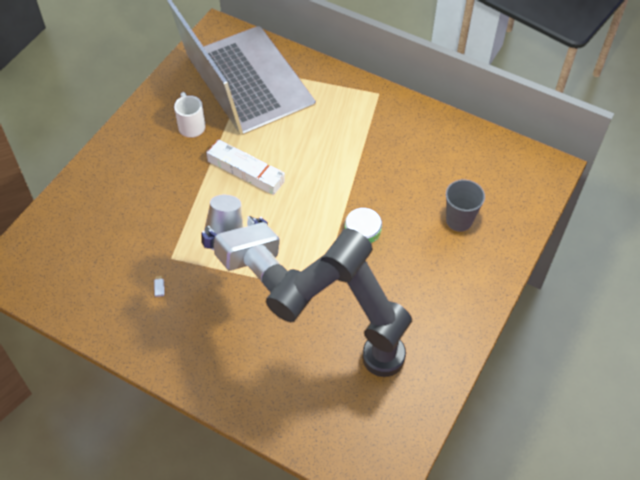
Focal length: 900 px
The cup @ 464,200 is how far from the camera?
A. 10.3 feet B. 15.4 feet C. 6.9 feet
C

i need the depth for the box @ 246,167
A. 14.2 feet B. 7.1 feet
B

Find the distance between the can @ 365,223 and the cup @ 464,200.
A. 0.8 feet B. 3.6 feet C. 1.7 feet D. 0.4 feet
A

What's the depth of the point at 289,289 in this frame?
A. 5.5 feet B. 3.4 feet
A

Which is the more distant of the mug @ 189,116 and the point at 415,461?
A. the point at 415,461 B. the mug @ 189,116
B

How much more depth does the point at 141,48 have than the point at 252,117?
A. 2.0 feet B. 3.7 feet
B

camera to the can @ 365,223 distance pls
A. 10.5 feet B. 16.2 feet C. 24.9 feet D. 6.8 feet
D

